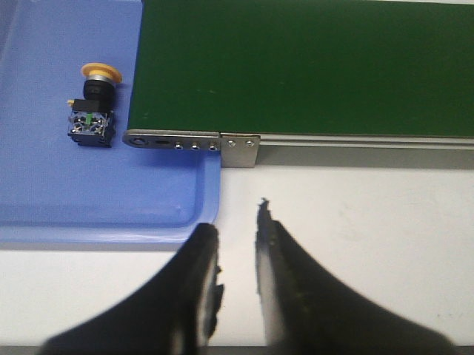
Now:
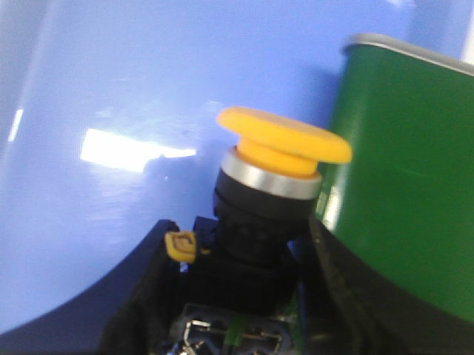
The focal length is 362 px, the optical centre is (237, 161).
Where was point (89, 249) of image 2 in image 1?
[37, 140]
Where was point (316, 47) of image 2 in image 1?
hidden
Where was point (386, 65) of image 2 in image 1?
out of view
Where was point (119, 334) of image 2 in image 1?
on the gripper
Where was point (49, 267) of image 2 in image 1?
[14, 153]
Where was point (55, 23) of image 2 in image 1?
[12, 38]
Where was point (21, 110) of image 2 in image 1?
out of view
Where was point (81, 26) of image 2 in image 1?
[26, 37]
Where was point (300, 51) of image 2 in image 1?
hidden
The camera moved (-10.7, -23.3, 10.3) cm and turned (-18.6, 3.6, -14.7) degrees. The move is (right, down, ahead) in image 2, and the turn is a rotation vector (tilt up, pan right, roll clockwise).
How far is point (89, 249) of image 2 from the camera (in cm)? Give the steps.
Same point in image 1: (37, 140)
Lens distortion: small
Without the rotation = (37, 140) rotated by (18.6, -3.6, 14.7) degrees = (13, -50)
Parallax in y = -50 - 249 = -299 px
Pixels from centre = -50 - 161 = -211 px
Depth = (focal length · move down - pixels from centre · move ahead) / parallax = (362 · (-23.3) - (-211) · 10.3) / (-299) = (-8434.6 - (-2173.3)) / (-299) = -6261.3 / (-299) = 20.9 cm
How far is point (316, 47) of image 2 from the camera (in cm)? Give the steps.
Same point in image 1: hidden, so can't triangulate
Depth by eye ≈ 23.4 cm
